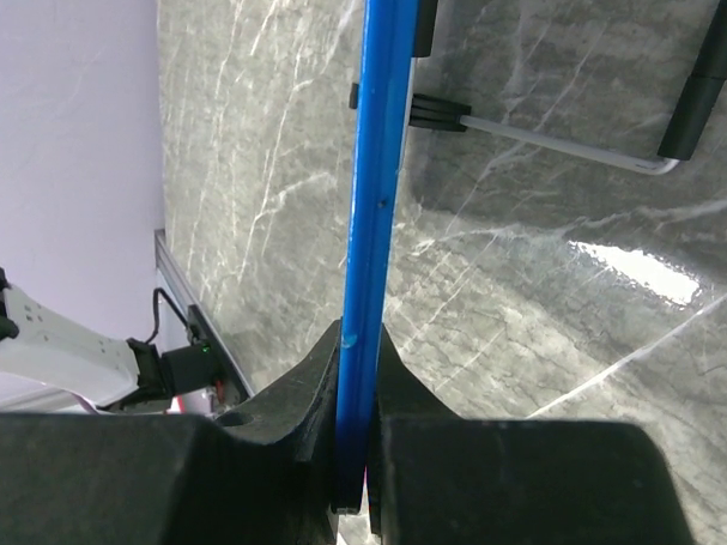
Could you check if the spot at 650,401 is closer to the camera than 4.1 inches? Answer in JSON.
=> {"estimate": false}
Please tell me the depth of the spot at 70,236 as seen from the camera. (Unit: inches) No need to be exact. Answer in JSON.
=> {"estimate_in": 29}
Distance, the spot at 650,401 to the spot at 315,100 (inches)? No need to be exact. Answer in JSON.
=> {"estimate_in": 11}
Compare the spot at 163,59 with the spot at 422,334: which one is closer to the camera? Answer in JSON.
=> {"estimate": "spot at 422,334"}
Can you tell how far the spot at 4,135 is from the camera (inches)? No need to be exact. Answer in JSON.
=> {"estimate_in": 25}
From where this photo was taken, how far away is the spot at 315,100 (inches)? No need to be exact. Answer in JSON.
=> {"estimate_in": 14}
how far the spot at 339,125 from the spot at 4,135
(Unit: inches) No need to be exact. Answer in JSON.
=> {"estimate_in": 22}
